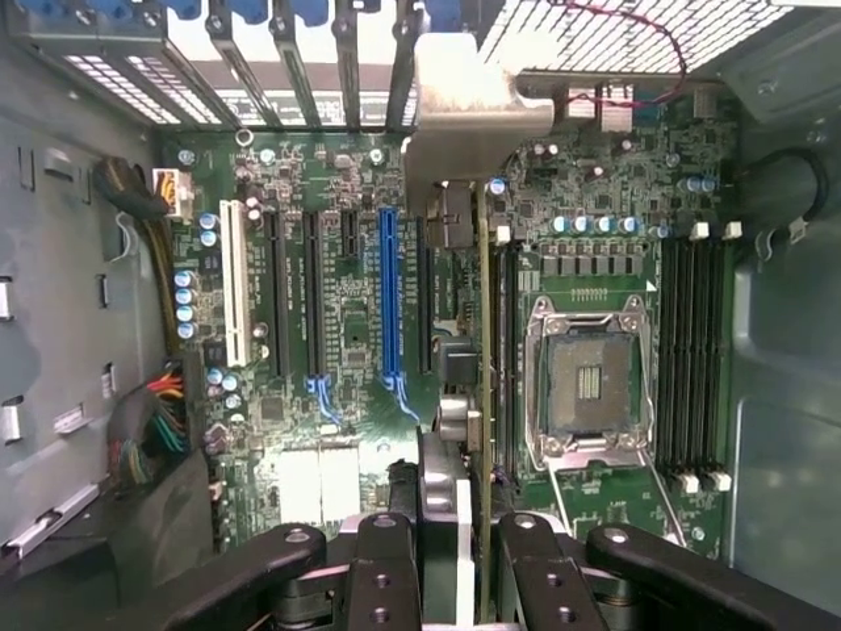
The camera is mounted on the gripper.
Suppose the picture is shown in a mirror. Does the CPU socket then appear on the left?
yes

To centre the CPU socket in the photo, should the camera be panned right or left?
right

